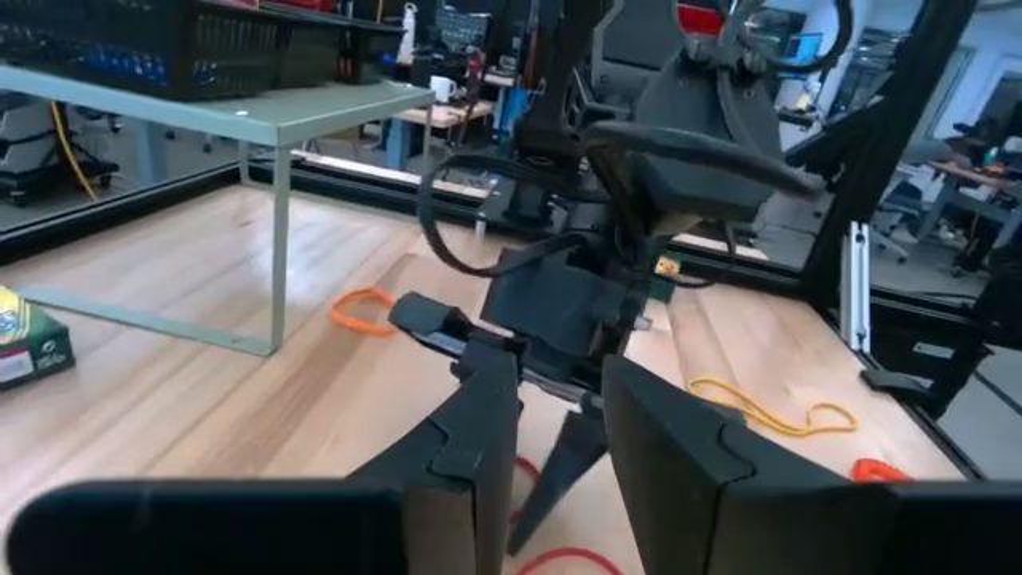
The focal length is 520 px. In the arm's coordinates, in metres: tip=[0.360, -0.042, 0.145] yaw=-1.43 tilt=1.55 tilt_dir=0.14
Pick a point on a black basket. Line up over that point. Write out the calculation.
Black basket: pixel (168, 48)
Where the gripper would land: below the picture
Offset right in the picture ≈ -0.204 m
Offset up in the picture ≈ 0.200 m
Picture right, in the arm's axes = (cos(yaw), sin(yaw)) = (cos(-1.43), sin(-1.43)) = (0.140, -0.990)
Picture up, in the arm's axes = (-sin(yaw), cos(yaw)) = (0.990, 0.140)
Move = offset right * picture right + offset up * picture up = -0.204 * (0.140, -0.990) + 0.200 * (0.990, 0.140) = (0.169, 0.230) m
New position = tip + move = (0.360, -0.042) + (0.169, 0.230) = (0.529, 0.188) m
Length of the move = sqrt(0.169^2 + 0.230^2) = 0.285 m
Lined up to begin with (within 0.02 m)? 0.285 >= 0.02, so no
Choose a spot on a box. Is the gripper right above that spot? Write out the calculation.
Box: pixel (37, 356)
Where the gripper would land: below the picture
Offset right in the picture ≈ -0.256 m
Offset up in the picture ≈ 0.152 m
Picture right, in the arm's axes = (cos(yaw), sin(yaw)) = (cos(-1.43), sin(-1.43)) = (0.140, -0.990)
Picture up, in the arm's axes = (-sin(yaw), cos(yaw)) = (0.990, 0.140)
Move = offset right * picture right + offset up * picture up = -0.256 * (0.140, -0.990) + 0.152 * (0.990, 0.140) = (0.115, 0.275) m
New position = tip + move = (0.360, -0.042) + (0.115, 0.275) = (0.475, 0.233) m
Length of the move = sqrt(0.115^2 + 0.275^2) = 0.298 m
Lined up (within 0.02 m)? 0.298 >= 0.02, so no
